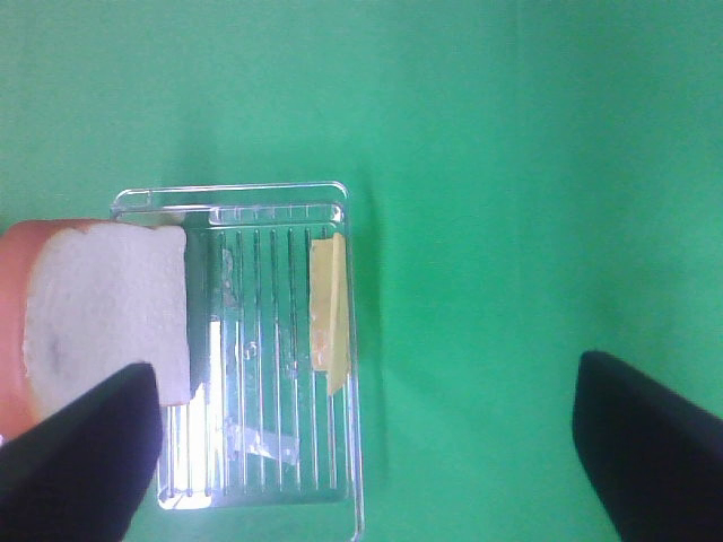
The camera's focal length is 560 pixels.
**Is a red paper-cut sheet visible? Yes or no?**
no

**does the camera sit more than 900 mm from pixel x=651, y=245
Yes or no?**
no

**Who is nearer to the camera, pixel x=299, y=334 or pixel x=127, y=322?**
pixel x=127, y=322

